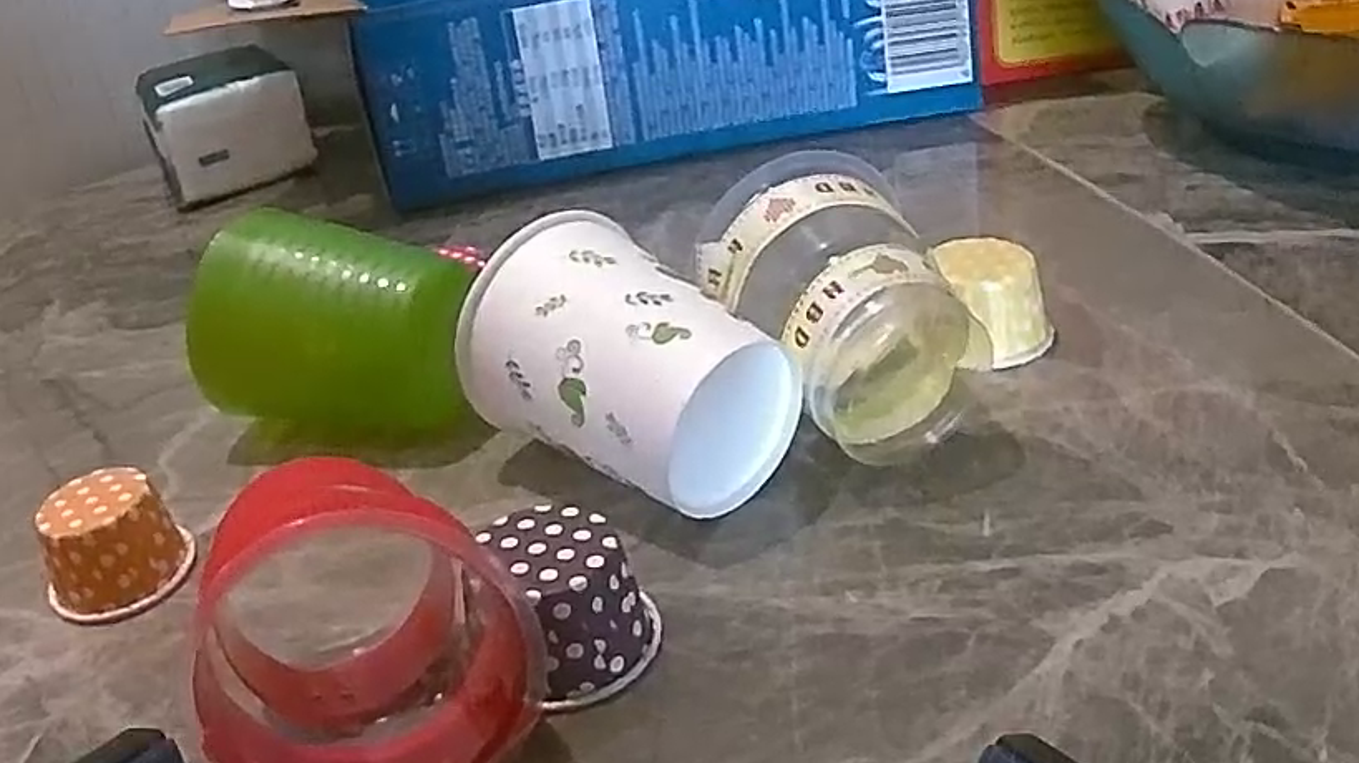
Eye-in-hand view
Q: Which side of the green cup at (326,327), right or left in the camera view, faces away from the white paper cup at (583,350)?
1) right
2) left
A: 2)
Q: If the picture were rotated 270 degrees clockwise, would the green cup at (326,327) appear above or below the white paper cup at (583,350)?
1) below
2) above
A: 1)
